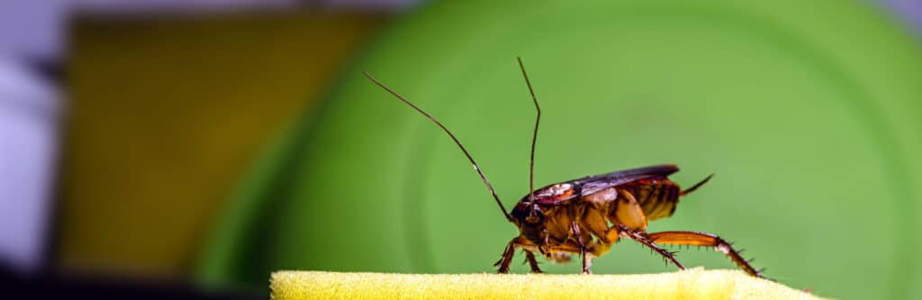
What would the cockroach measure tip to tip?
0.070 m
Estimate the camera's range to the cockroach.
0.204 m
